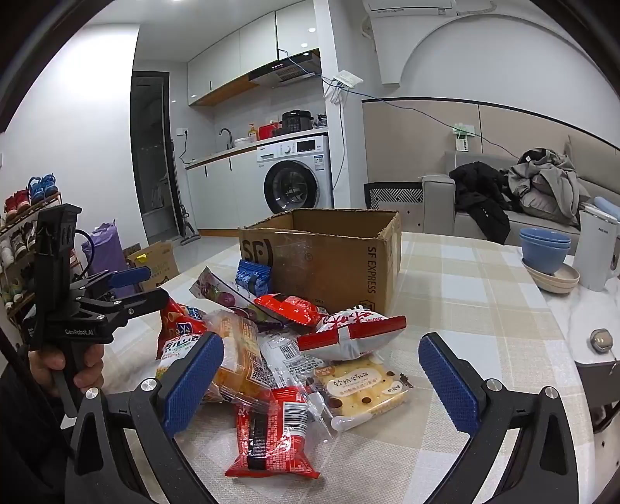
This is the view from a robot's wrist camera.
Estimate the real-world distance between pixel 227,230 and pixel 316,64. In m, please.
2.139 meters

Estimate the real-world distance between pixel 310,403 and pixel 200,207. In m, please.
3.211 meters

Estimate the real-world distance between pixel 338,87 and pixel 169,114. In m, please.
2.348 meters

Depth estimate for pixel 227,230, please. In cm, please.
271.1 centimeters

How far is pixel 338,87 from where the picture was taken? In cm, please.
138.0 centimeters

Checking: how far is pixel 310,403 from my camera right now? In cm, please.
16.7 centimeters

